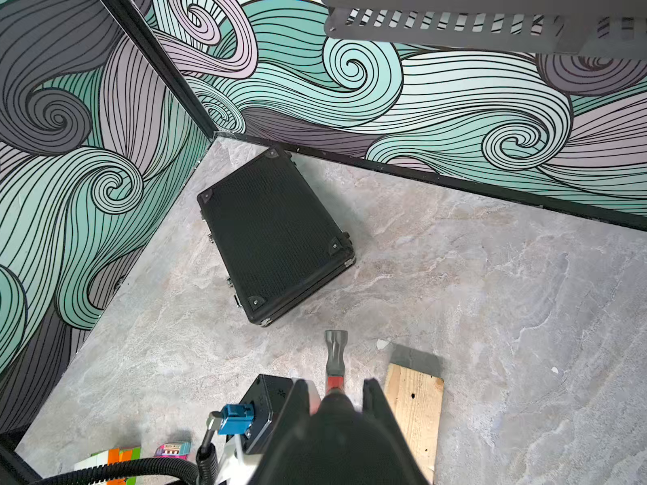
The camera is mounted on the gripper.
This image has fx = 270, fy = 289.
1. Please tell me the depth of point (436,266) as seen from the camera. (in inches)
19.0 in
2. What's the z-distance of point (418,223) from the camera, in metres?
0.522 m
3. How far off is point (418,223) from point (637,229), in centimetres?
36.8 cm
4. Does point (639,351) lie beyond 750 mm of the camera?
No
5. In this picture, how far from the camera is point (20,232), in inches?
19.9 in
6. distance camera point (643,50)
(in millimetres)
179 mm
